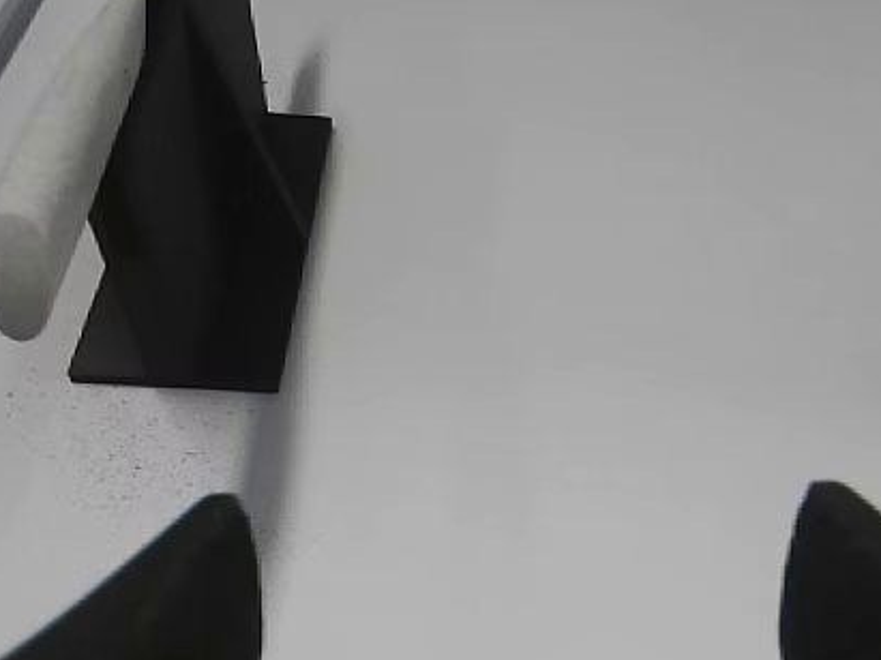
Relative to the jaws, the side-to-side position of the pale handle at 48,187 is 11.5 cm to the left.
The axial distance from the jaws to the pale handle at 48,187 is 15.5 cm.
